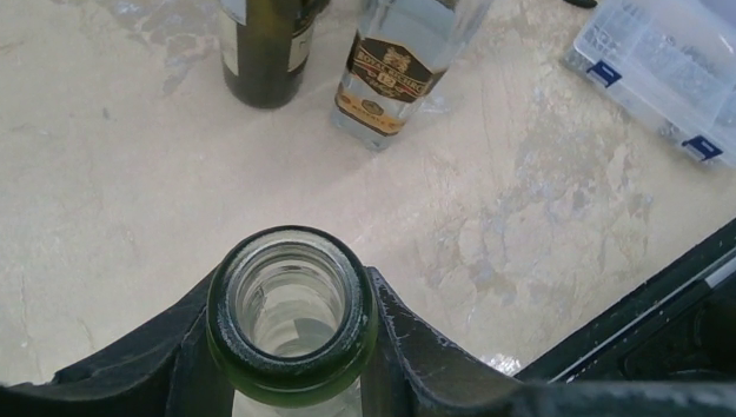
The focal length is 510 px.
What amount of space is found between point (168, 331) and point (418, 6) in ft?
0.797

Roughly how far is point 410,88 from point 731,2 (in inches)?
20.01

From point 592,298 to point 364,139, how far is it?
0.255 meters

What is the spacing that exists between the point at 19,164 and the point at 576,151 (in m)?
0.511

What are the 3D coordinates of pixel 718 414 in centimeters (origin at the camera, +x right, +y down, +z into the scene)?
(2.2, 1.3, 3.4)

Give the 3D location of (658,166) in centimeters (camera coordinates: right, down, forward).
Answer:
(29.3, -4.3, 53.5)

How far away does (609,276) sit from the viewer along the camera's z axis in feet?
1.621

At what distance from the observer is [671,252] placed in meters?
0.514

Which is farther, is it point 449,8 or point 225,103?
point 225,103

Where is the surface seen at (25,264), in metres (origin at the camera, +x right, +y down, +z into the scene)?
(-0.272, 0.045, 0.382)

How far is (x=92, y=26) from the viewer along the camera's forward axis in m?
0.438

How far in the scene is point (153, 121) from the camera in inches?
16.99

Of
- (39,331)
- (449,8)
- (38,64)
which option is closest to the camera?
(449,8)

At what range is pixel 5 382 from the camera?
36.4cm

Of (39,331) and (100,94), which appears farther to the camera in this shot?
(100,94)

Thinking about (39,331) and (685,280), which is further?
(685,280)

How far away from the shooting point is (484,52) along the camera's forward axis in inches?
20.60

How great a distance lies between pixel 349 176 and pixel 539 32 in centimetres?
26.7

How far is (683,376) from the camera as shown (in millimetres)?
471

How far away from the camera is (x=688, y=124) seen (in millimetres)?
511

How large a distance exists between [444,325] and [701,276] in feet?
0.871

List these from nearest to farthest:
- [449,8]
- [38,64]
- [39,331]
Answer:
[449,8], [39,331], [38,64]

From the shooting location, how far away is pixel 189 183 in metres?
0.426
